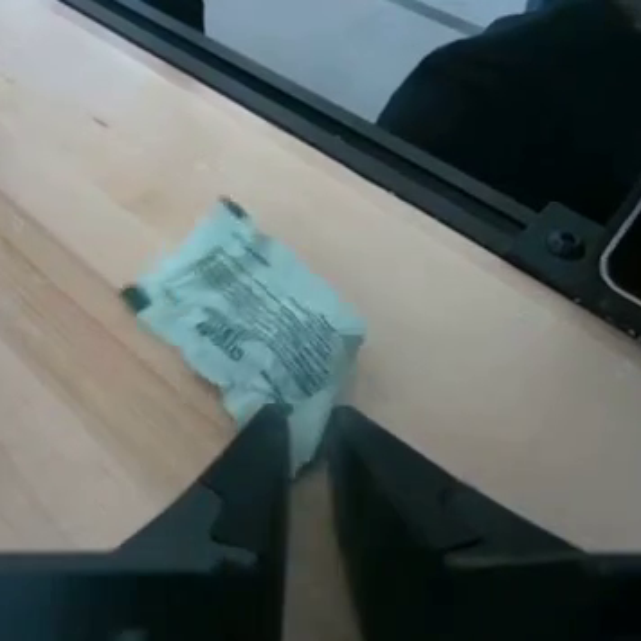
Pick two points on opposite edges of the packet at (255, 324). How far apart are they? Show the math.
Physical span ≈ 4.5 cm
Edges: (180, 247), (333, 405)
Span in pixels = sqrt((333 - 180)^2 + (405 - 247)^2) = 220 px
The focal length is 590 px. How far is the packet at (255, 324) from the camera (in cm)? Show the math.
Distance = focal length * physical span / span in pixels = 590 * 4.5 / 220 = 12.1 cm
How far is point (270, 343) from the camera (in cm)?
10.8
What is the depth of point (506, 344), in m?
0.124
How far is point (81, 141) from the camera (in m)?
0.164
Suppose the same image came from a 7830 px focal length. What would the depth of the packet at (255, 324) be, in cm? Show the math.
Distance = focal length * physical span / span in pixels = 7830 * 4.5 / 220 = 160.2 cm
